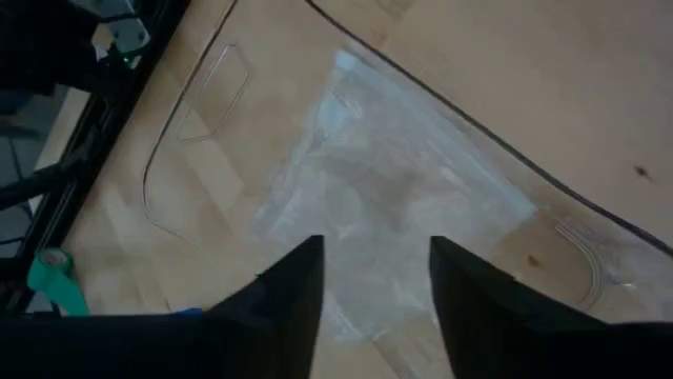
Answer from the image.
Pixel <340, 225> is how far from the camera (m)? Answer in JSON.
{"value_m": 0.266}
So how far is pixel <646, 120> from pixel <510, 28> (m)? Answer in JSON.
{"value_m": 0.091}
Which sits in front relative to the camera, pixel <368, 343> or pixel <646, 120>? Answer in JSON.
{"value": "pixel <646, 120>"}
